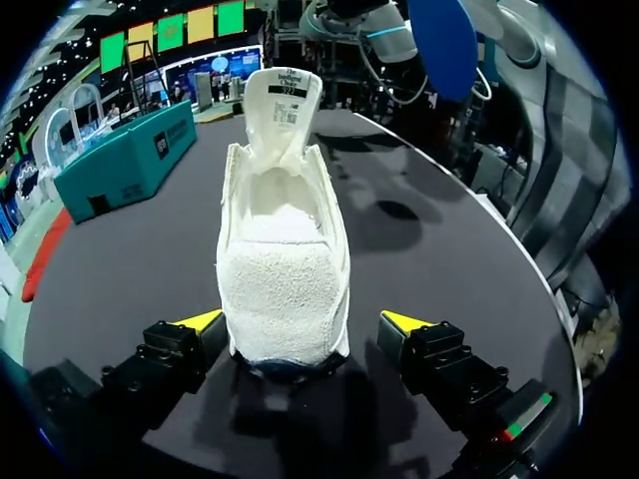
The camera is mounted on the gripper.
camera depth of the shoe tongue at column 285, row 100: 15.8 centimetres.
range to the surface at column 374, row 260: 21.6 centimetres.
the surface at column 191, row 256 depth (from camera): 21.7 centimetres.
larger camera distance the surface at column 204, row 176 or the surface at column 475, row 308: The surface at column 204, row 176.
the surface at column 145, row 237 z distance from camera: 23.9 centimetres.
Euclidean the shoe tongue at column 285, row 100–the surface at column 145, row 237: 26.4 centimetres.
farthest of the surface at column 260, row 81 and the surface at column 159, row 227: The surface at column 159, row 227.
